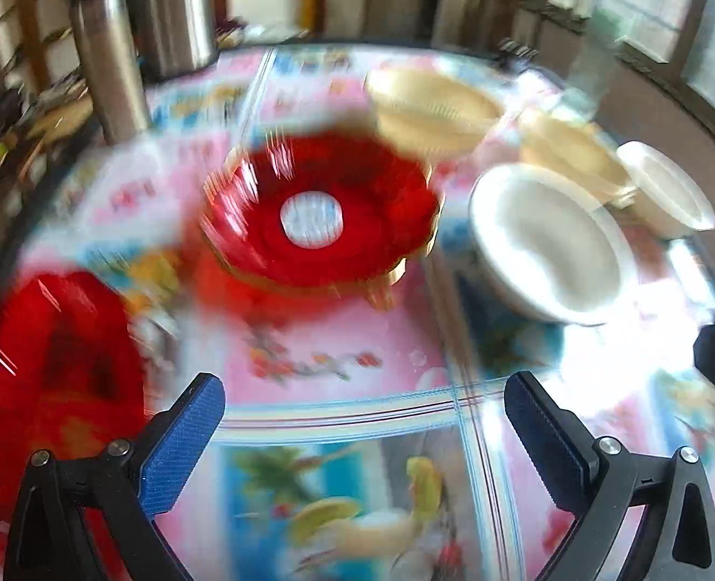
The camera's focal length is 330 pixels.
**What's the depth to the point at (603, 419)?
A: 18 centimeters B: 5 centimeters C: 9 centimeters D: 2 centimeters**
A

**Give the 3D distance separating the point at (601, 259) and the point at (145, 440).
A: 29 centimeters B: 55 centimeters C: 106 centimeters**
A

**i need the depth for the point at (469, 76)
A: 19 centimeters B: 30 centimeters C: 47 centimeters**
C

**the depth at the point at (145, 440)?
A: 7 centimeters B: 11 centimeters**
A

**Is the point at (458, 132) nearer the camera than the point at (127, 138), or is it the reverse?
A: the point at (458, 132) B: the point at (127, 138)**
A

